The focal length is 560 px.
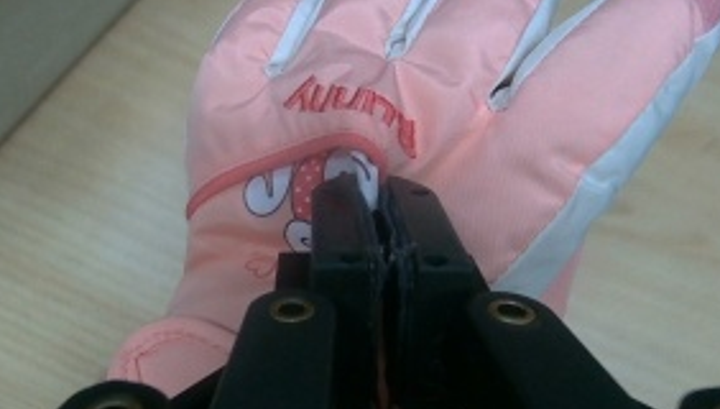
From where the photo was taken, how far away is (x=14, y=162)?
0.232 m

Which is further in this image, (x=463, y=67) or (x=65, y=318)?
(x=65, y=318)

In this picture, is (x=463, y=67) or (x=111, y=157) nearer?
(x=463, y=67)

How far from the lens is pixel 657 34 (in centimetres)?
13.6

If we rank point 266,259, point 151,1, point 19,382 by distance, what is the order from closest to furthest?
point 266,259, point 19,382, point 151,1

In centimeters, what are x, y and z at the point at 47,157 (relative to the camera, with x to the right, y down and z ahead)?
(-14.0, -2.1, 23.6)

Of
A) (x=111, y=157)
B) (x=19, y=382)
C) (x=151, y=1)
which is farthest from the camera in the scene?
(x=151, y=1)

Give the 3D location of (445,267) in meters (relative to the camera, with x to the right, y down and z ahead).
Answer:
(0.012, 0.009, 0.078)

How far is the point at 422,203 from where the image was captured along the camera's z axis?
9.9 cm

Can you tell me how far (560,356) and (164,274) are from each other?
187 millimetres

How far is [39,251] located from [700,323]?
281 mm

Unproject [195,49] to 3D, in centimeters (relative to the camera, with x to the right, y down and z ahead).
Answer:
(-8.5, -8.0, 27.9)

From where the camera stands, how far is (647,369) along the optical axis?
237 millimetres

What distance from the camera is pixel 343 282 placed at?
0.259 ft

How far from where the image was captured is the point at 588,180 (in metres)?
0.130

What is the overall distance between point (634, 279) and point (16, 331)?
258mm

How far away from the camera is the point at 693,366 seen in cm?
24.1

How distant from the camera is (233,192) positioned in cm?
13.0

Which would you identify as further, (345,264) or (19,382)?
(19,382)

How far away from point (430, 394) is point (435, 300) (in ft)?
0.050

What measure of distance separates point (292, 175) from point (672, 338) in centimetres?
19.8

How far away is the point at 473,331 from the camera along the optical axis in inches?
2.75

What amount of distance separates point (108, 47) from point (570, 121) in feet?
0.762
